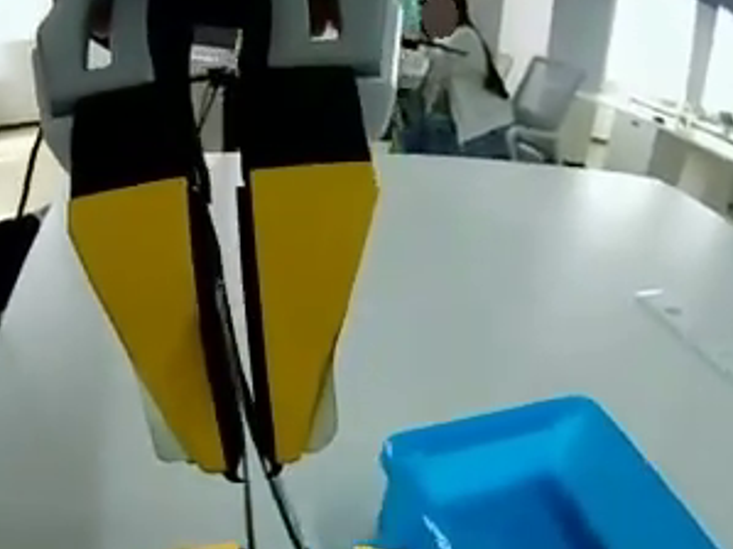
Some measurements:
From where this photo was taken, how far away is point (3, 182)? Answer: Around 2473 millimetres.
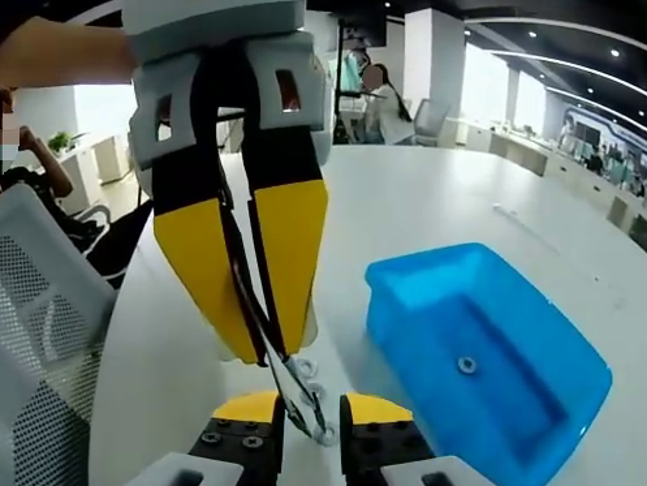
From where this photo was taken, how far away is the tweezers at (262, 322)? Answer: Around 73 millimetres.
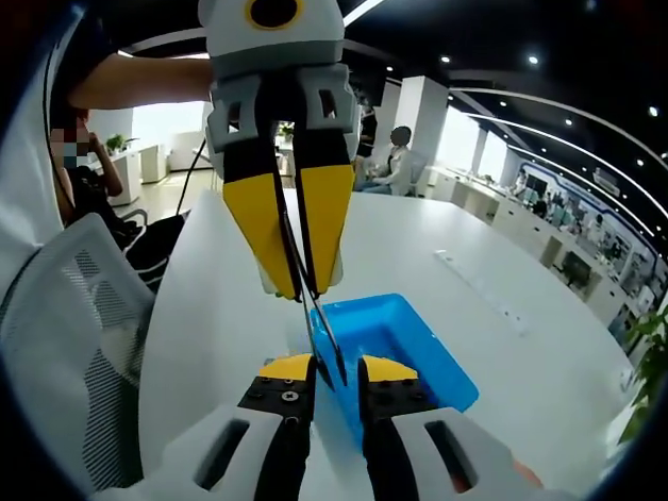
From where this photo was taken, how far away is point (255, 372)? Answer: Around 201 millimetres.
